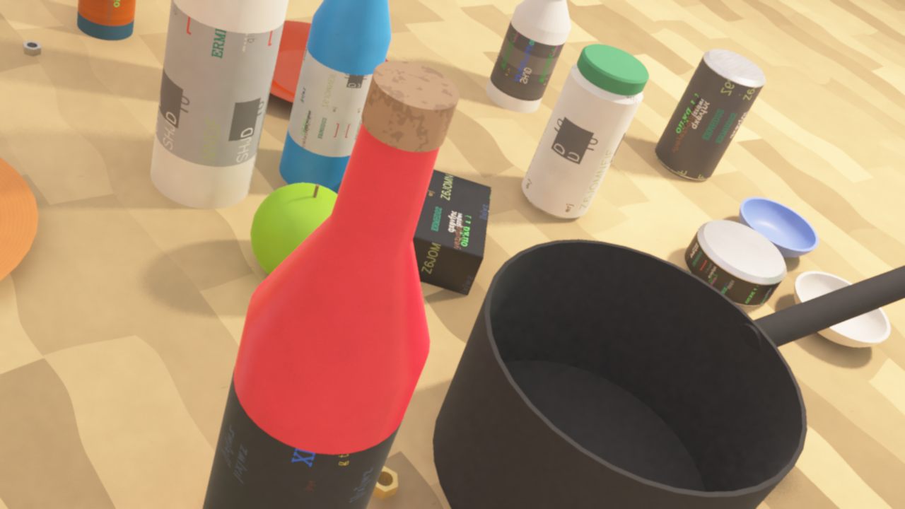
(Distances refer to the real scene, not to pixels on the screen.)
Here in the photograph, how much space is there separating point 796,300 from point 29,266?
2.021ft

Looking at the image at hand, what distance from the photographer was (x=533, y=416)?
1.565ft

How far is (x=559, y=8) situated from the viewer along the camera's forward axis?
0.907m

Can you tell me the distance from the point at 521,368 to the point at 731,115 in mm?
400

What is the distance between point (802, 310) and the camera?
61.1cm

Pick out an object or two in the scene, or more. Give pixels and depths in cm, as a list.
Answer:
- nut (390,480): 55.4 cm
- jar (585,131): 77.2 cm

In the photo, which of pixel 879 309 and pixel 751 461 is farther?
pixel 879 309

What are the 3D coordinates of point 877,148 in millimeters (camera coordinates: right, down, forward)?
(540, -134, 1177)

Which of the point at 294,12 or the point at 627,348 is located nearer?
the point at 627,348

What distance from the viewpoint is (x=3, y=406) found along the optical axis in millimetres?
519

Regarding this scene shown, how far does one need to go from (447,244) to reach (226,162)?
173 millimetres

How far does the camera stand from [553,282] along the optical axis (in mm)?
624

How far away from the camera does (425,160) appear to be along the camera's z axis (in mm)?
317

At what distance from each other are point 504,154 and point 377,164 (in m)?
0.585

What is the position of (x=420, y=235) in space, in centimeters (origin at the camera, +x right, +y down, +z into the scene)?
(-2.4, -1.4, 68.6)

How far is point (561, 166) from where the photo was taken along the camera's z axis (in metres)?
0.797

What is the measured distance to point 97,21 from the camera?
82.2 centimetres

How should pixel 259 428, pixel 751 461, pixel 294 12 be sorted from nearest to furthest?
1. pixel 259 428
2. pixel 751 461
3. pixel 294 12
